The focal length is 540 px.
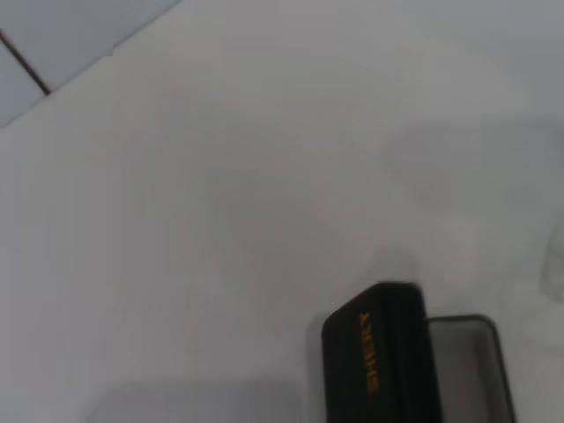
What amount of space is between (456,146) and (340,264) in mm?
103

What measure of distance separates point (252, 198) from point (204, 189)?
0.03 metres

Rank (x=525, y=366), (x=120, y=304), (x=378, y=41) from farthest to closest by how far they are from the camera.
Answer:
(x=378, y=41), (x=120, y=304), (x=525, y=366)

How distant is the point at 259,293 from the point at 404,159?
0.393ft

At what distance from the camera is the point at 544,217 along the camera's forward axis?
0.30 metres

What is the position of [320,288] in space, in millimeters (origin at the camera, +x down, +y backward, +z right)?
(42, -301, 25)

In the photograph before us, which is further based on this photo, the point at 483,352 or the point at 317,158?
the point at 317,158

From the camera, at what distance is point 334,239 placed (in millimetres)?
313

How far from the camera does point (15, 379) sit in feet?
1.00

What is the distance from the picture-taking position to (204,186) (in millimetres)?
342

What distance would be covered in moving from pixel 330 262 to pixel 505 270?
3.68 inches

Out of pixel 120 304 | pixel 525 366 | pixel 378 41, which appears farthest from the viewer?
pixel 378 41

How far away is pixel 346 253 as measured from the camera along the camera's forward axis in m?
0.31

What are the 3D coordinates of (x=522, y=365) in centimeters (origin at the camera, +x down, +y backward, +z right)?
(7.5, -26.9, 12.2)

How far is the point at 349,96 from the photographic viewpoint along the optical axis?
35.5 centimetres

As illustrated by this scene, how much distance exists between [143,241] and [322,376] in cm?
13.5

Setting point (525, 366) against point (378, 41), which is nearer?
point (525, 366)

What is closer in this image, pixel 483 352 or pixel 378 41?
pixel 483 352

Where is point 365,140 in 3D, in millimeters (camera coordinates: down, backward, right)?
(-47, -338, 56)

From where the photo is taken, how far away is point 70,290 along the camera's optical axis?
324mm

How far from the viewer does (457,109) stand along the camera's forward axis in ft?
1.11

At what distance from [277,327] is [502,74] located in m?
0.21

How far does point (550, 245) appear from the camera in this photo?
29.3 centimetres
